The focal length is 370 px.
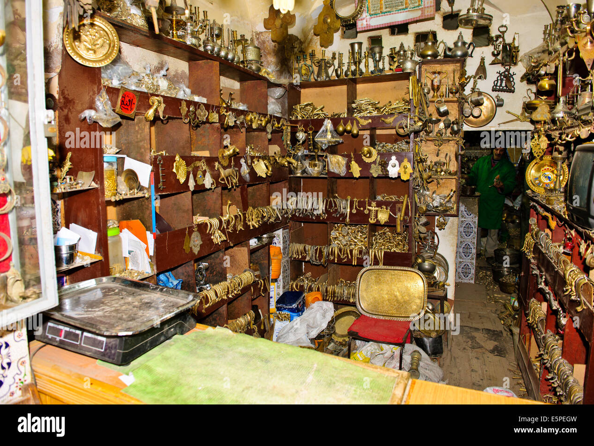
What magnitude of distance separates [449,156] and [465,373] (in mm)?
3146

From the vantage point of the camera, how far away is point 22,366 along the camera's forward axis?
1.69 metres

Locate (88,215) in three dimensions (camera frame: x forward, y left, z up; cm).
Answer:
(270, 150, 6)

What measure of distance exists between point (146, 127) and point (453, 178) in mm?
4581

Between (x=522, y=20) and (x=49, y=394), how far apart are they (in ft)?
22.6

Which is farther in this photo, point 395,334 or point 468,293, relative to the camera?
point 468,293

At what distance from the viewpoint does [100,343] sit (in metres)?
1.73

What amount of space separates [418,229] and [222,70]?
11.3 feet

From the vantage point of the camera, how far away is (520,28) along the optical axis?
215 inches

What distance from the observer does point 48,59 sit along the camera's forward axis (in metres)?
2.44

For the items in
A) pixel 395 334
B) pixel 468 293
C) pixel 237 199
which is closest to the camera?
pixel 395 334

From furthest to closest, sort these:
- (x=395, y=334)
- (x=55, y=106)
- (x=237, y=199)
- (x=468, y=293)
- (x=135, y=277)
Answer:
(x=468, y=293)
(x=237, y=199)
(x=395, y=334)
(x=135, y=277)
(x=55, y=106)

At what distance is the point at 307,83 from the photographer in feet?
18.6

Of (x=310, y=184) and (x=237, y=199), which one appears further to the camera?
(x=310, y=184)

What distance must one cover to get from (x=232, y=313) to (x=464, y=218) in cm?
525

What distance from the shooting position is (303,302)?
540 cm

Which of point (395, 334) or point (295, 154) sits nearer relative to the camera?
point (395, 334)

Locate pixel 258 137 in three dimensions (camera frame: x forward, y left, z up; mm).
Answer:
(5086, 526, 1163)

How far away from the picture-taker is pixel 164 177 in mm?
3204

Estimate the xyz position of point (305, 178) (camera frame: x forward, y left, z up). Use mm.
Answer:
(6144, -145, 731)

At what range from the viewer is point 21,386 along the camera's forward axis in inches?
66.3

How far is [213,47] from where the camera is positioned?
388cm

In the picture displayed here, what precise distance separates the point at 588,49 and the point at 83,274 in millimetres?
4324
